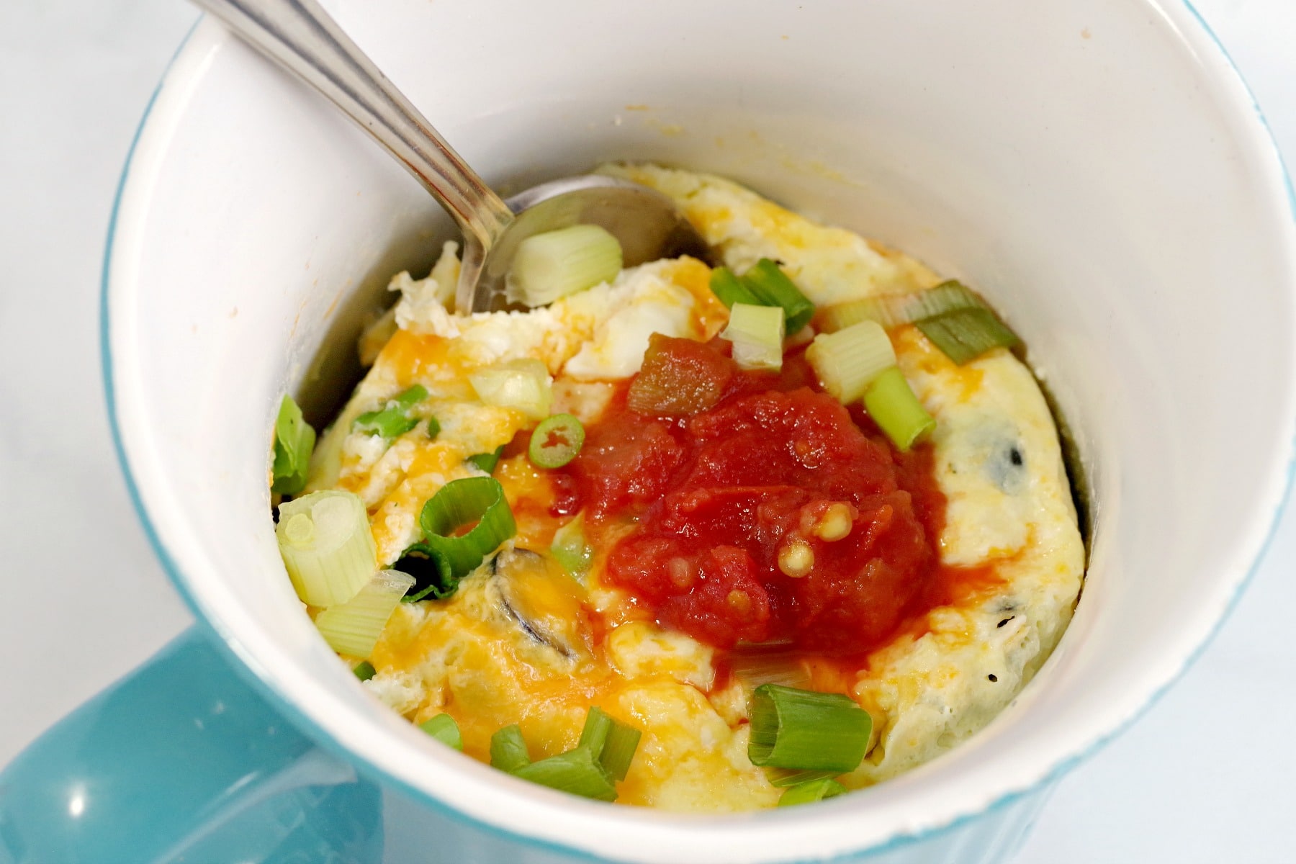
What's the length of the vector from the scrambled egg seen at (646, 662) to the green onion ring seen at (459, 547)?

20 mm.

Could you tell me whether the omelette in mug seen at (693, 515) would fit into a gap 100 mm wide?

Yes.

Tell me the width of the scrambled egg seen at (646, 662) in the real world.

72 mm.

